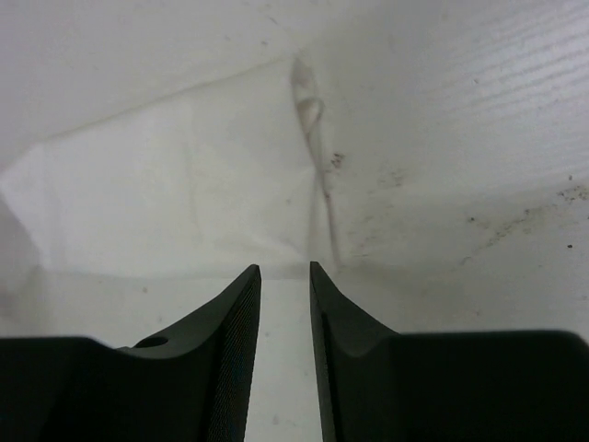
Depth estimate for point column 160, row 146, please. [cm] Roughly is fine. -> 25
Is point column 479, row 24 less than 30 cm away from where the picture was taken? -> yes
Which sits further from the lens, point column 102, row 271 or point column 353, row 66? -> point column 102, row 271
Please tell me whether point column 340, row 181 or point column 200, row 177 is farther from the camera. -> point column 200, row 177
